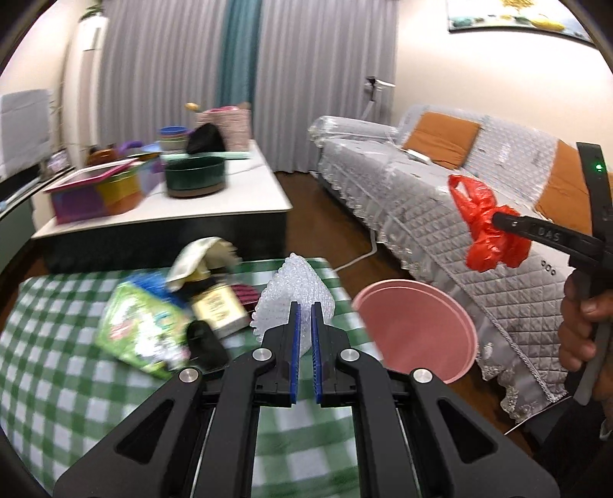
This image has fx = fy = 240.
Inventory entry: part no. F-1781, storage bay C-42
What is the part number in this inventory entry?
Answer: The part number is F-1781.
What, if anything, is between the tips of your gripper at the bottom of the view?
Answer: A crumpled, whitish, translucent piece of material appears to be held at the tips of my gripper.
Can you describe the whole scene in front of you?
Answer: I see a room with a checked table in front of me that has a pile of assorted items on it, and a white-topped surface with containers behind it. On the right there is a sofa with a quilted silvery cover and orange cushions, next to a round pink tub. A person's hand on the right holds another gripper with a crumpled red bag, and grey and teal curtains hang at the back.
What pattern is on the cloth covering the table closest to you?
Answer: The cloth has a green and white checked pattern.
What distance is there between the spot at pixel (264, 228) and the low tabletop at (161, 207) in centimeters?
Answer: 20.0 centimetres
